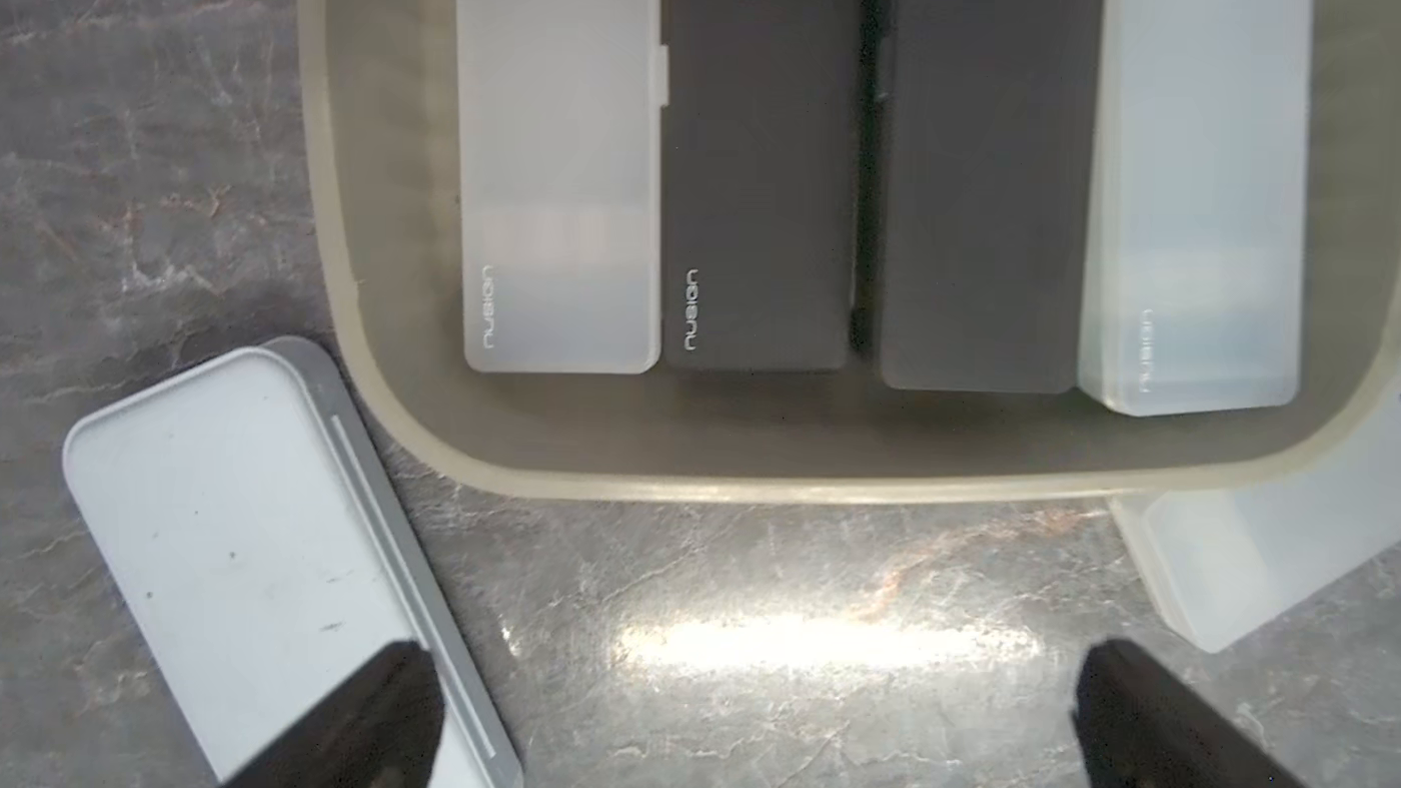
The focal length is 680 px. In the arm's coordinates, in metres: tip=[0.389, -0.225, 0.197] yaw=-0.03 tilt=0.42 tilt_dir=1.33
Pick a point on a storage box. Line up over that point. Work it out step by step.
Storage box: pixel (661, 435)
Going straight down, the gripper lands at: (707, 424)
Offset right in the picture ≈ -0.016 m
Offset up in the picture ≈ -0.002 m
Picture right, in the arm's axes = (cos(yaw), sin(yaw)) = (cos(-0.03), sin(-0.03)) = (1.000, -0.030)
Picture up, in the arm's axes = (-sin(yaw), cos(yaw)) = (0.030, 1.000)
Move = offset right × picture right + offset up × picture up = -0.016 × (1.000, -0.030) + (-0.002) × (0.030, 1.000) = (-0.016, -0.002) m
Goal = tip + move = (0.389, -0.225) + (-0.016, -0.002) = (0.373, -0.227) m
Length of the move = √((-0.016)² + (-0.002)²) = 0.016 m
Already lined up (within 0.02 m)? 0.016 < 0.02, so yes
